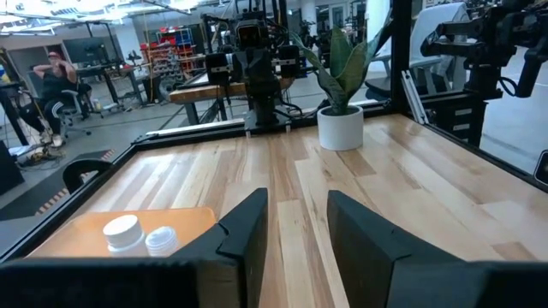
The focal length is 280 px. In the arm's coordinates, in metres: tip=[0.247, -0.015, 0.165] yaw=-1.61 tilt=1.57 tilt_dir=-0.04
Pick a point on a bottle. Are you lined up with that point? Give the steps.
Bottle: pixel (122, 230)
Where the gripper would land if lowered straight down: below the image
Gap right in the image ≈ -0.202 m
Gap up in the image ≈ 0.165 m
Image right, in the arm's axes = (cos(yaw), sin(yaw)) = (cos(-1.61), sin(-1.61)) = (-0.039, -0.999)
Image up, in the arm's axes = (-sin(yaw), cos(yaw)) = (0.999, -0.039)
Move = gap right × image right + gap up × image up = -0.202 × (-0.039, -0.999) + 0.165 × (0.999, -0.039) = (0.173, 0.195) m
New position = tip + move = (0.247, -0.015) + (0.173, 0.195) = (0.420, 0.180) m
Distance to move = √(0.173² + 0.195²) = 0.261 m
Lined up (within 0.02 m)? 0.261 ≥ 0.02, so no
